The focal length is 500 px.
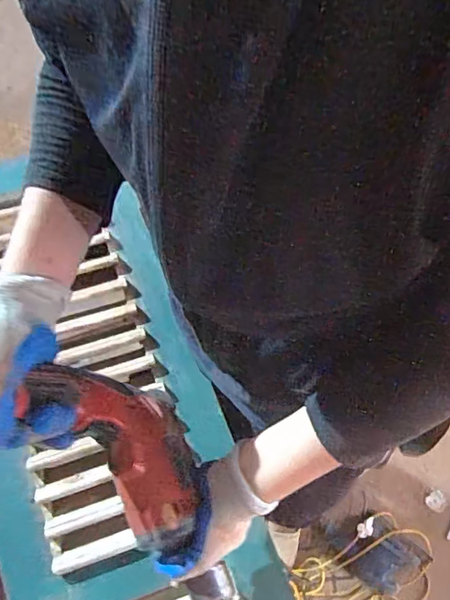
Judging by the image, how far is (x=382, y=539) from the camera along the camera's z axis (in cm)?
108.6

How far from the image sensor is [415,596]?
1.069m

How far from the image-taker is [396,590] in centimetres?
103.6

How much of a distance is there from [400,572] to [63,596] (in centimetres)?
88.6

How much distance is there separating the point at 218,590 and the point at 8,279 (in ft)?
0.991

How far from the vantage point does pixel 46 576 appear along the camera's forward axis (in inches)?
20.04

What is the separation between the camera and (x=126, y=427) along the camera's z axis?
419mm

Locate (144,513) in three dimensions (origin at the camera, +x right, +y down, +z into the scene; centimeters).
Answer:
(-6.7, 18.2, 39.8)

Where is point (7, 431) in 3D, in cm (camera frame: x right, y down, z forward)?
(-13.9, 8.9, 32.9)

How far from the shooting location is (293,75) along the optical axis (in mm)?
276

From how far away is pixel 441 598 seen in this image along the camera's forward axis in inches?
41.88

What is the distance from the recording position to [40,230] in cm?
40.3

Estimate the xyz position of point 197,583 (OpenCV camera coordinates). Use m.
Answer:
(-0.026, 0.258, 0.410)

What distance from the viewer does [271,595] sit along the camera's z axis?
482mm

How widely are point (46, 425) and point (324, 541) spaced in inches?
40.33

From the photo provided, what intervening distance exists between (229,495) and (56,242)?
0.770 feet
